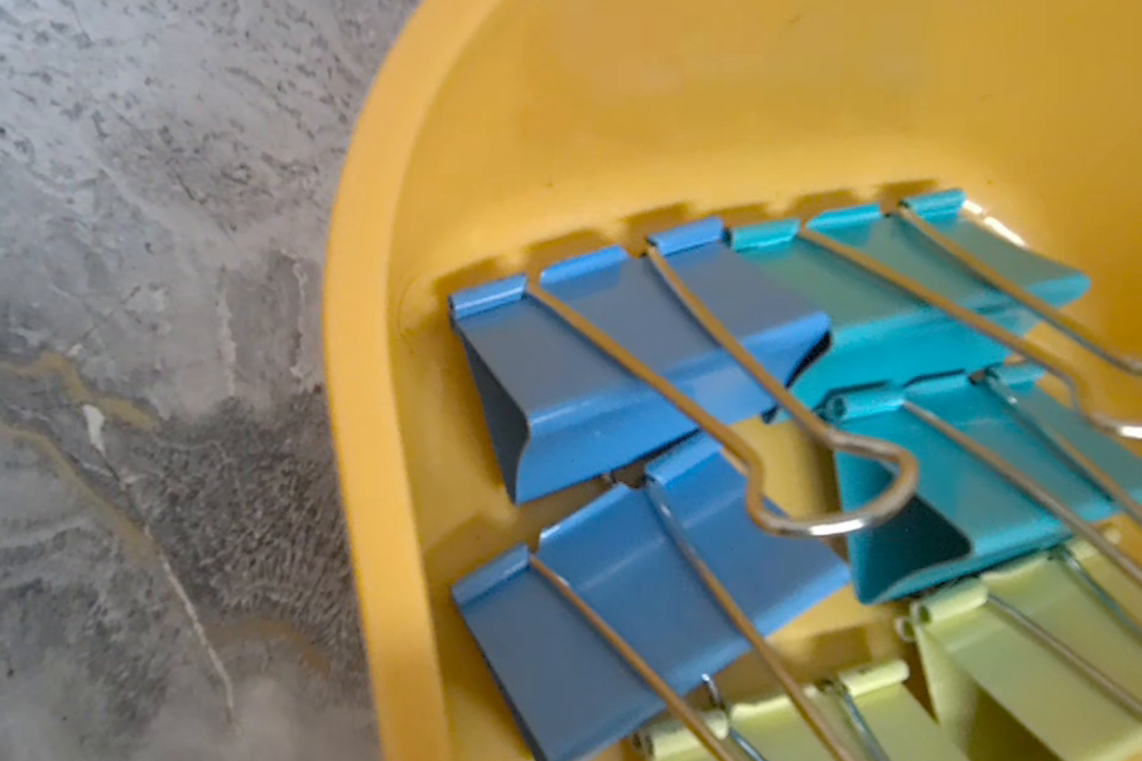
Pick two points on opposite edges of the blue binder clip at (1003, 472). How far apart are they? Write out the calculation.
True span ~ 3.0 cm
Edges: (984, 371), (1020, 556)
Span in pixels = sqrt((1020 - 984)**2 + (556 - 371)**2) = 188 px
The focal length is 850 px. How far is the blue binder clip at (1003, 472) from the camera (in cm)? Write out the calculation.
Depth = focal length * true span / span in pixels = 850 * 3.0 / 188 = 13.6 cm
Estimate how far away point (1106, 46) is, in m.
0.130
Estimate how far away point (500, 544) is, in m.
0.137
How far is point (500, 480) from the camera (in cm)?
13.8
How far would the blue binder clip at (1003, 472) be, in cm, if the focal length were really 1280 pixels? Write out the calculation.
Depth = focal length * true span / span in pixels = 1280 * 3.0 / 188 = 20.4 cm
